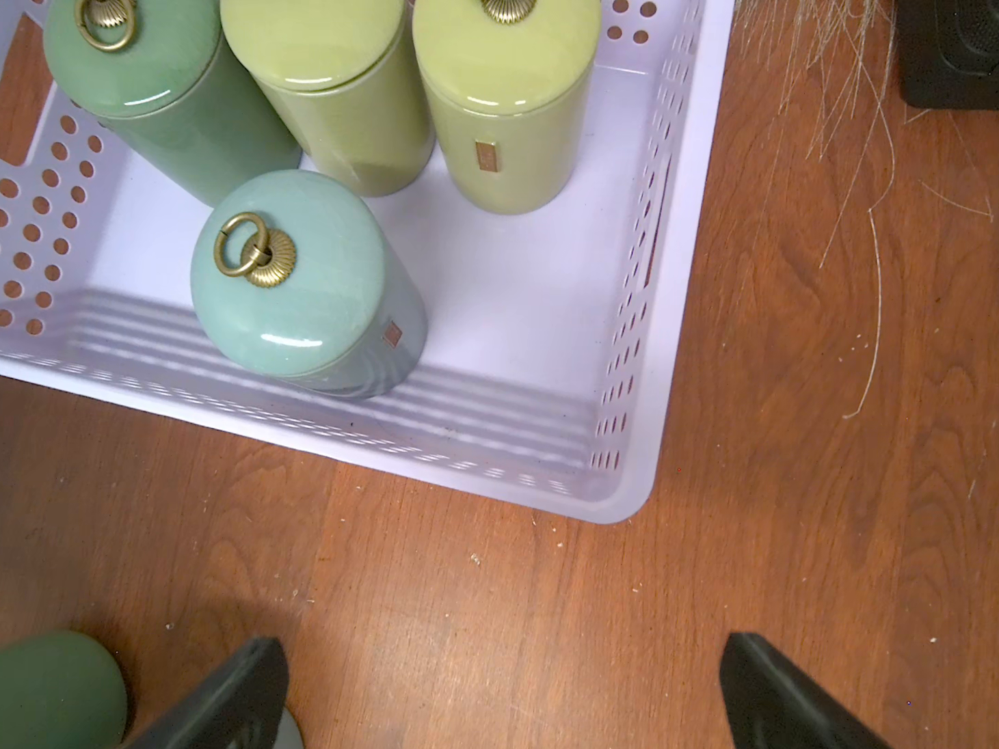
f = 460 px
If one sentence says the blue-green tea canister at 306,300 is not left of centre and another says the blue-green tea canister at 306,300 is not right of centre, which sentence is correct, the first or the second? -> The second.
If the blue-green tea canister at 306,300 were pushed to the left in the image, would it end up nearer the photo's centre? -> No.
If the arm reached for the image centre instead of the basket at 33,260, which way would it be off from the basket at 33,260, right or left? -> Right.
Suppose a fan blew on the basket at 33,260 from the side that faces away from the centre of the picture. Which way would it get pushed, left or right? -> Right.
